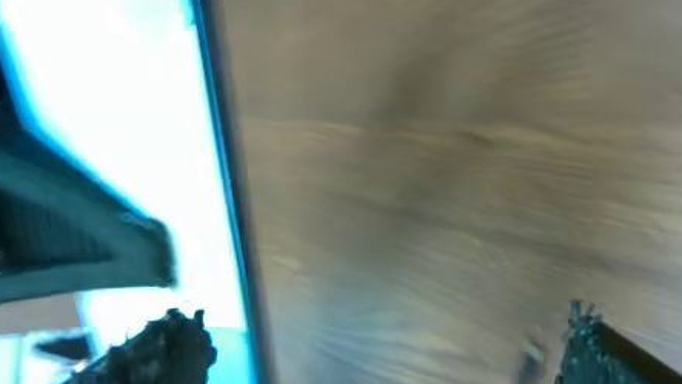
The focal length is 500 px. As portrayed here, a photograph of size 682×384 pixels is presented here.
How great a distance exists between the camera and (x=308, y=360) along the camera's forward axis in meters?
0.557

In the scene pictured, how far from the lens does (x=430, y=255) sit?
387 millimetres

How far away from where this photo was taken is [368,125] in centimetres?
46.1

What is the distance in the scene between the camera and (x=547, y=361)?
296 millimetres

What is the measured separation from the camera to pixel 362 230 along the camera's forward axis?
1.540 feet

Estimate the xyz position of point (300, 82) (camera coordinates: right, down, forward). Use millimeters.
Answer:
(-45, -128, 583)

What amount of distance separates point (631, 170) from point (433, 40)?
19.1 centimetres

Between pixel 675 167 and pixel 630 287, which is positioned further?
pixel 630 287

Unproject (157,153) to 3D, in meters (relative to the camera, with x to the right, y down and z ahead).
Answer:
(-0.049, -0.011, 0.139)

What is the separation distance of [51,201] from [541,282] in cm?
25.9

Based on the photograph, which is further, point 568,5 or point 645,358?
point 568,5

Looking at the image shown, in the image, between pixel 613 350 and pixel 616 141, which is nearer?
pixel 613 350

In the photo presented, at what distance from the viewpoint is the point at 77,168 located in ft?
0.495

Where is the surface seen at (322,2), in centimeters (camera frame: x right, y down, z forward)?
(-2.0, -20.9, 54.2)

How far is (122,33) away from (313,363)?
0.473 metres

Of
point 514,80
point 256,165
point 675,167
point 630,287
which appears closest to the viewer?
point 675,167

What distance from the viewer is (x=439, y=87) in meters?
0.378

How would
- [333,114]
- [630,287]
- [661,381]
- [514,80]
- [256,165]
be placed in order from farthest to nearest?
[256,165], [333,114], [514,80], [630,287], [661,381]

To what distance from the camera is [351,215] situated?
48.6 centimetres

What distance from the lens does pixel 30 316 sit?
3.289 feet

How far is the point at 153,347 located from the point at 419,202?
33.2 cm

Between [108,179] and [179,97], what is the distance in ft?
0.125

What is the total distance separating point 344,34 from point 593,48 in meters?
0.285
